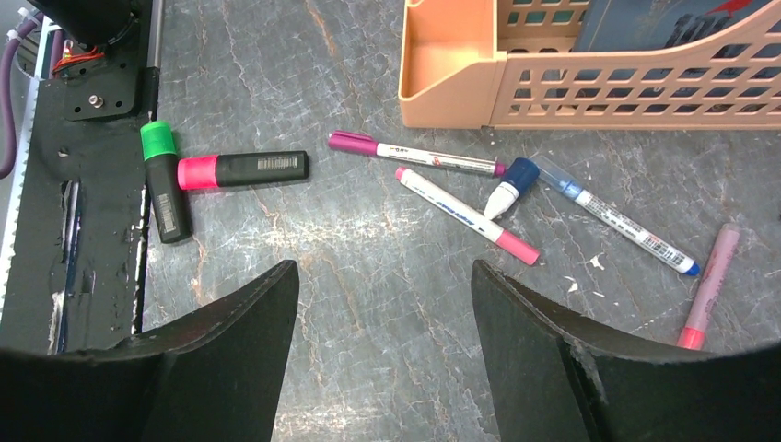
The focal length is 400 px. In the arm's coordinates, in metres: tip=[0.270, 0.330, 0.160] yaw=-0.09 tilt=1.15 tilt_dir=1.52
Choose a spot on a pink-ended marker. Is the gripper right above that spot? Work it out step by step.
Pink-ended marker: at (415, 183)
Spot straight below the gripper: (402, 298)
Gap right in the picture ~ 0.011 m
Gap up in the picture ~ 0.085 m
Picture right, in the arm's axes = (cos(yaw), sin(yaw)) = (cos(-0.09), sin(-0.09)) = (0.996, -0.090)
Picture up, in the arm's axes = (-sin(yaw), cos(yaw)) = (0.090, 0.996)
Move = gap right * picture right + gap up * picture up = 0.011 * (0.996, -0.090) + 0.085 * (0.090, 0.996) = (0.019, 0.084) m
Target = tip + move = (0.270, 0.330) + (0.019, 0.084) = (0.289, 0.414) m
Distance to move = sqrt(0.019**2 + 0.084**2) = 0.086 m
Lined up (within 0.02 m)? 0.086 >= 0.02, so no
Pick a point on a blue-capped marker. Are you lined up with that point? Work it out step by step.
Blue-capped marker: at (521, 174)
Spot straight below the gripper: (402, 298)
Gap right in the picture ~ 0.089 m
Gap up in the picture ~ 0.087 m
Picture right, in the arm's axes = (cos(yaw), sin(yaw)) = (cos(-0.09), sin(-0.09)) = (0.996, -0.090)
Picture up, in the arm's axes = (-sin(yaw), cos(yaw)) = (0.090, 0.996)
Move = gap right * picture right + gap up * picture up = 0.089 * (0.996, -0.090) + 0.087 * (0.090, 0.996) = (0.096, 0.079) m
Target = tip + move = (0.270, 0.330) + (0.096, 0.079) = (0.366, 0.409) m
Distance to move = sqrt(0.096**2 + 0.079**2) = 0.124 m
Lined up (within 0.02 m)? 0.124 >= 0.02, so no
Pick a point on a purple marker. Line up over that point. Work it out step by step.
Purple marker: at (348, 142)
Spot straight below the gripper: (402, 298)
Gap right in the picture ~ -0.042 m
Gap up in the picture ~ 0.123 m
Picture right, in the arm's axes = (cos(yaw), sin(yaw)) = (cos(-0.09), sin(-0.09)) = (0.996, -0.090)
Picture up, in the arm's axes = (-sin(yaw), cos(yaw)) = (0.090, 0.996)
Move = gap right * picture right + gap up * picture up = -0.042 * (0.996, -0.090) + 0.123 * (0.090, 0.996) = (-0.031, 0.126) m
Target = tip + move = (0.270, 0.330) + (-0.031, 0.126) = (0.239, 0.456) m
Distance to move = sqrt((-0.031)**2 + 0.126**2) = 0.130 m
Lined up before moving (within 0.02 m)? 0.130 >= 0.02, so no
